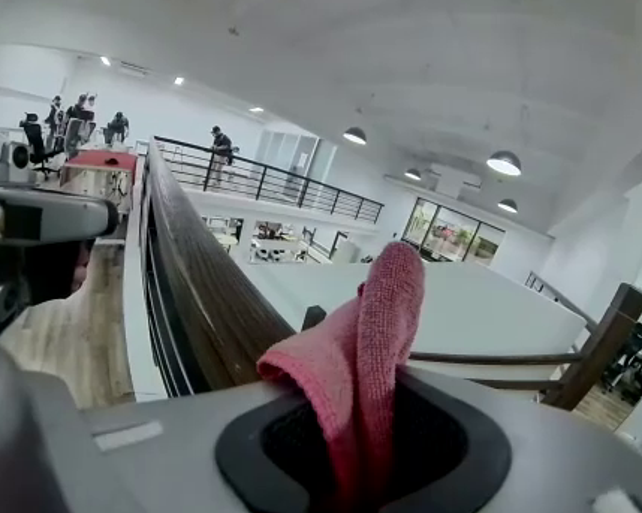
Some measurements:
**Question:** Compute the depth of pixel x=358, y=394 in camera coordinates. (Unit: centimetres)
**Answer:** 8.7 centimeters

**Question:** Compute the depth of pixel x=466, y=367 in camera coordinates. (Unit: centimetres)
**Answer:** 111.6 centimeters

**Question:** Compute the depth of pixel x=295, y=286 in camera coordinates. (Unit: centimetres)
**Answer:** 244.2 centimeters

**Question:** Compute the depth of pixel x=524, y=377 in camera coordinates. (Unit: centimetres)
**Answer:** 84.9 centimeters

**Question:** Compute the depth of pixel x=344, y=181 in camera coordinates. (Unit: centimetres)
**Answer:** 676.0 centimeters

**Question:** Compute the depth of pixel x=338, y=112 in camera coordinates. (Unit: centimetres)
**Answer:** 497.6 centimeters

**Question:** What depth does the camera see pixel x=576, y=316 at, in centimetres?
**Answer:** 69.4 centimeters

**Question:** What is the distance between pixel x=295, y=286 and pixel x=524, y=377, measured point to point, in centimetres?
**Answer:** 214.7 centimeters

